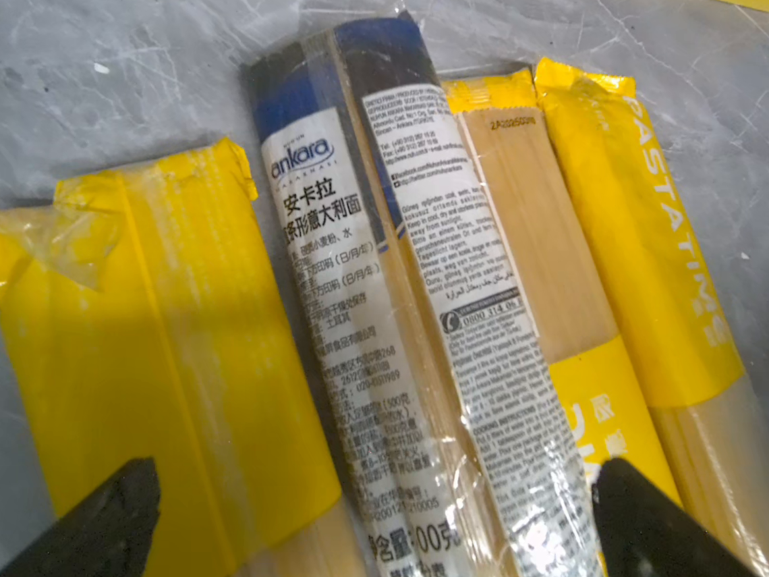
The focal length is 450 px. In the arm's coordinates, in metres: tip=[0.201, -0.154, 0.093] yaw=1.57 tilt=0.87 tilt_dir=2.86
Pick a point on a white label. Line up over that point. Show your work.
White label: pixel (517, 420)
Going straight down, the gripper lands at: (318, 460)
Gap right in the picture ≈ 0.065 m
Gap up in the picture ≈ 0.010 m
Picture right, in the arm's axes = (cos(yaw), sin(yaw)) = (cos(1.57), sin(1.57)) = (0.001, 1.000)
Picture up, in the arm's axes = (-sin(yaw), cos(yaw)) = (-1.000, 0.001)
Move = gap right × picture right + gap up × picture up = 0.065 × (0.001, 1.000) + 0.010 × (-1.000, 0.001) = (-0.010, 0.065) m
Target = tip + move = (0.201, -0.154) + (-0.010, 0.065) = (0.191, -0.089) m
Length of the move = √((-0.010)² + 0.065²) = 0.066 m
Already lined up (within 0.02 m)? 0.066 ≥ 0.02, so no
